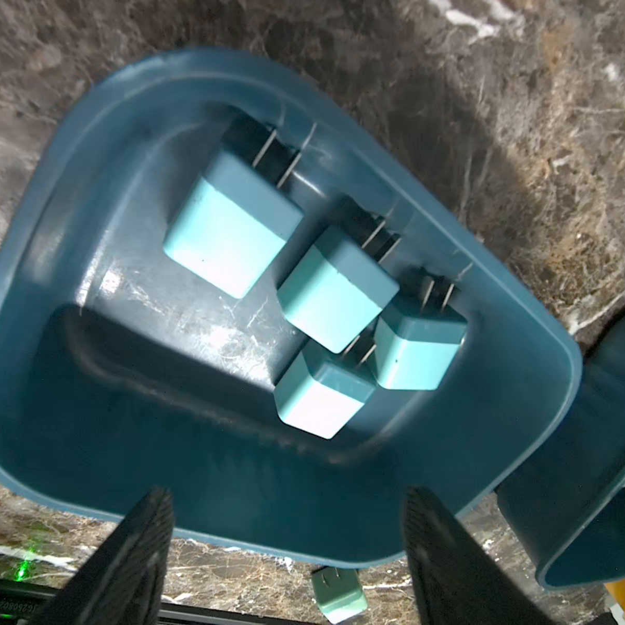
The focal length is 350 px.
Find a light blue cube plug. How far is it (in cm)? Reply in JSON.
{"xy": [236, 222], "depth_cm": 13.6}
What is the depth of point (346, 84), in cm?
14.8
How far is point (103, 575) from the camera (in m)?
0.065
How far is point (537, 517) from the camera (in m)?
0.269
